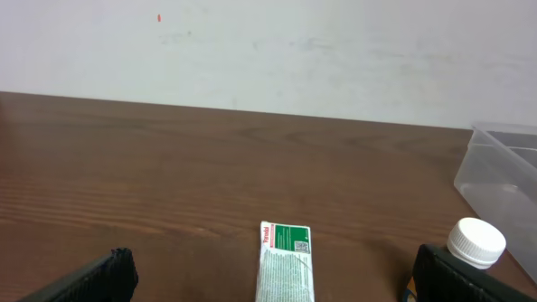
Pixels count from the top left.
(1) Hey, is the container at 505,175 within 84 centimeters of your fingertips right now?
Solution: Yes.
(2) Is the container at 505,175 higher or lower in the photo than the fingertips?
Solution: Higher.
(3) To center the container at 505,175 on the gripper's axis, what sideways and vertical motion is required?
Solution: Right 28.1 centimeters and down 9.9 centimeters.
